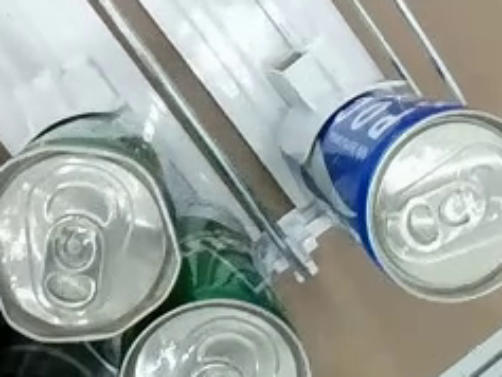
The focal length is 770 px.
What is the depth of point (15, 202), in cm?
18.0
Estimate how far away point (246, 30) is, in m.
0.31
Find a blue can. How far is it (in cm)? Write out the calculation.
Position in the image: (437, 185)
Endpoints: (367, 250), (497, 119)
Size in the image = √((497 - 367)² + (250 - 119)²) = 185 px
Physical size ≈ 4.9 cm
Distance from the camera = focal length × physical size / size in the image = 770 × 4.9 / 185 = 20.4 cm
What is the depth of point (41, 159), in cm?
17.8
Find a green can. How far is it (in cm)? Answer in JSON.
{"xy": [214, 375], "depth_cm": 19.8}
